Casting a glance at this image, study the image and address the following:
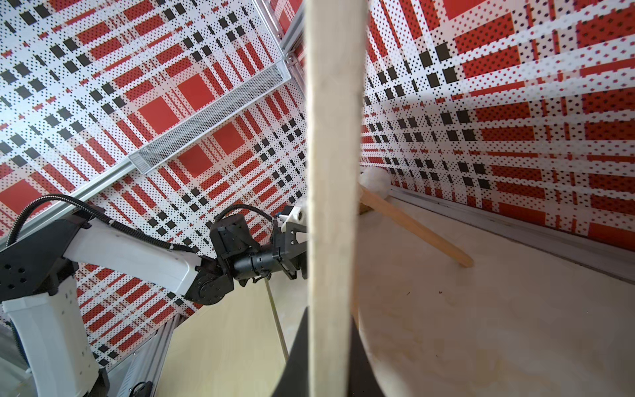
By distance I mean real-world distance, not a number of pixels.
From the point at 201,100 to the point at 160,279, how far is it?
0.453m

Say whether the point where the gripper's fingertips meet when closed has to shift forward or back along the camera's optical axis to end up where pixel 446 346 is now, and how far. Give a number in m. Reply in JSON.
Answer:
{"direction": "forward", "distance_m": 0.187}

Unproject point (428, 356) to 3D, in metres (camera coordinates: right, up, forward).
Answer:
(0.139, -0.192, 0.283)

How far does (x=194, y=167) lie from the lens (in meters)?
0.656

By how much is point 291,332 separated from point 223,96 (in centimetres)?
56.6

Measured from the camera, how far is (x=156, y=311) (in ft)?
2.322

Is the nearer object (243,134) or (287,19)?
(287,19)

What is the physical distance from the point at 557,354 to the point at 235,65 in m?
0.803

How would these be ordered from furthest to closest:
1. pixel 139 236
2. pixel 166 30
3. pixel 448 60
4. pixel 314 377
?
pixel 166 30 → pixel 139 236 → pixel 448 60 → pixel 314 377

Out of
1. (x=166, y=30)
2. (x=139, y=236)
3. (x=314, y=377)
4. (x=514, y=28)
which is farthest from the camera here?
(x=166, y=30)

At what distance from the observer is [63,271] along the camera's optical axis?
34.3 cm

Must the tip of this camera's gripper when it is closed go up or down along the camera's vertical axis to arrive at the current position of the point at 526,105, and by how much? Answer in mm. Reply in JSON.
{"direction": "up", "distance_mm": 158}

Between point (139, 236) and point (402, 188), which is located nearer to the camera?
point (139, 236)

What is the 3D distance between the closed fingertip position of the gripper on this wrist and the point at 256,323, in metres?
0.468

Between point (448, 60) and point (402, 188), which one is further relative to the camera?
point (402, 188)

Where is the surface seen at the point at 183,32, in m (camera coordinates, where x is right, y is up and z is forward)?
(-0.356, 0.396, 0.577)

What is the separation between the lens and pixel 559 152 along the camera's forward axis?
287mm

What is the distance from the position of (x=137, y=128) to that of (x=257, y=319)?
552 millimetres

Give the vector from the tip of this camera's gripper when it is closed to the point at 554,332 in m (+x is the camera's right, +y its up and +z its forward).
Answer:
(0.253, -0.089, 0.145)

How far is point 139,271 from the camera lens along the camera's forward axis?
1.228 ft

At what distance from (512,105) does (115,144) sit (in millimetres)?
836

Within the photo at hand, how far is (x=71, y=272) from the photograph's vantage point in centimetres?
36.0

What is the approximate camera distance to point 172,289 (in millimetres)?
397

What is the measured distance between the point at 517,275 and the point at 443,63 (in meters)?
0.301

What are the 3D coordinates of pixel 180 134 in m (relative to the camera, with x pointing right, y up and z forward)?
(-0.375, 0.152, 0.598)

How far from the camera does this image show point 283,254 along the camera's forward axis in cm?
40.4

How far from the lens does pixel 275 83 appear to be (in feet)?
2.126
